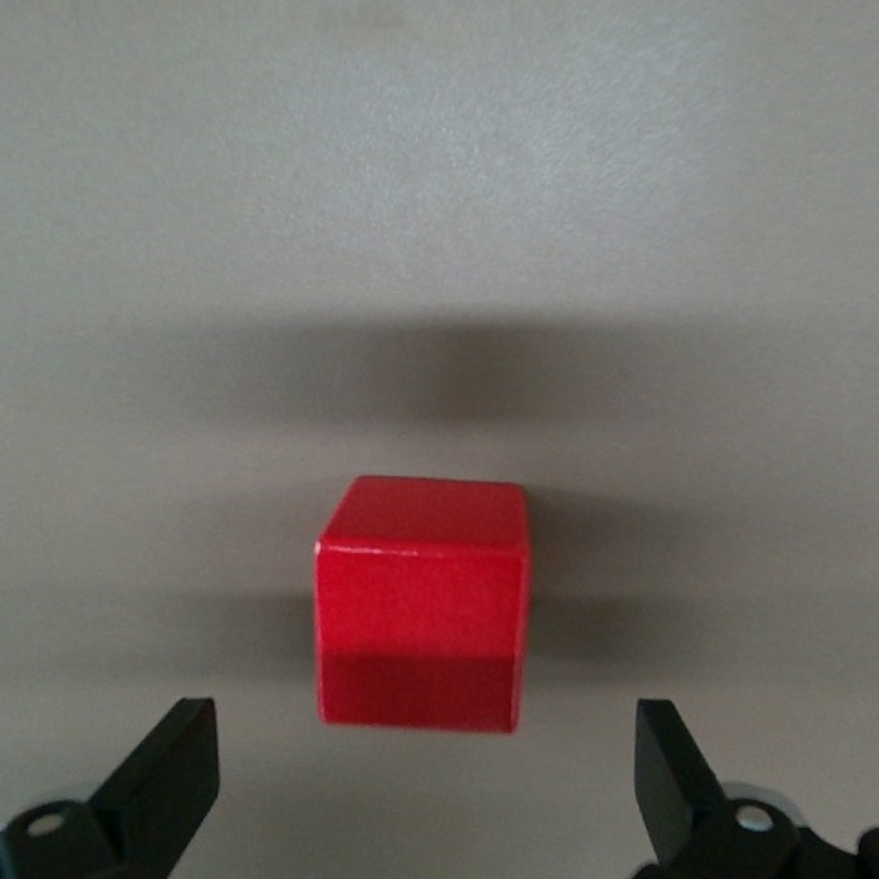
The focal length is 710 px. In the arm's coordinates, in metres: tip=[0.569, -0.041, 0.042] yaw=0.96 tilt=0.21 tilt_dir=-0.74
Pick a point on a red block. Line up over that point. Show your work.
Red block: pixel (422, 599)
Where the gripper would land: (431, 692)
Error right in the picture: about -0.001 m
Error up in the picture: about 0.025 m
Picture right, in the arm's axes = (cos(yaw), sin(yaw)) = (cos(0.96), sin(0.96)) = (0.574, 0.819)
Picture up, in the arm's axes = (-sin(yaw), cos(yaw)) = (-0.819, 0.574)
Move = error right * picture right + error up * picture up = -0.001 * (0.574, 0.819) + 0.025 * (-0.819, 0.574) = (-0.021, 0.014) m
Goal = tip + move = (0.569, -0.041) + (-0.021, 0.014) = (0.548, -0.027) m
Distance to move = sqrt((-0.021)^2 + 0.014^2) = 0.025 m
Lined up to begin with (within 0.02 m)? 0.025 >= 0.02, so no
